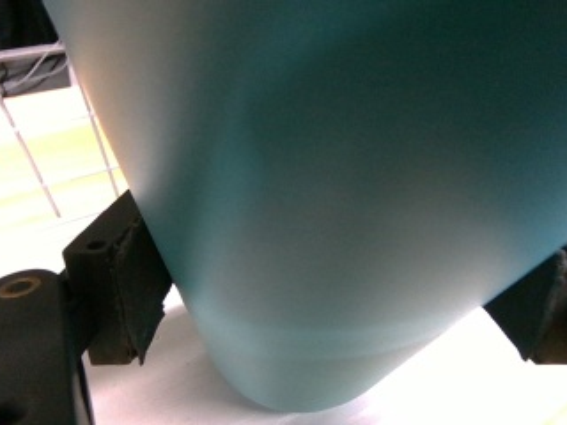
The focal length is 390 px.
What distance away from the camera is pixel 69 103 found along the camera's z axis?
0.26 metres

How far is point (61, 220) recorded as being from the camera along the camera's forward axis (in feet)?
0.61

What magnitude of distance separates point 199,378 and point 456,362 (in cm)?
9.1

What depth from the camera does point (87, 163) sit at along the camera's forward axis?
0.724 feet

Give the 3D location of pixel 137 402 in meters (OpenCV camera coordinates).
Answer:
(-0.047, 0.062, 0.124)

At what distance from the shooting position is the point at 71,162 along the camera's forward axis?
0.723ft

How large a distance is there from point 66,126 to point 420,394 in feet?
0.81

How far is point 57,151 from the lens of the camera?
0.23 metres

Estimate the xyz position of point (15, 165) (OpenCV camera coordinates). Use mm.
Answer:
(-150, -26, 216)

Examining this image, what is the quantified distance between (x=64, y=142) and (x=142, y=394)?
170 mm

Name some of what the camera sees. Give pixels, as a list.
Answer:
- smooth teal cup (394, 177)

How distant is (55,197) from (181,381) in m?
0.12

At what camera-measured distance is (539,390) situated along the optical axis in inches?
5.14

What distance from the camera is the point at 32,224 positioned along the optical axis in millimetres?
183

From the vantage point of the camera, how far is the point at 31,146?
0.23 metres
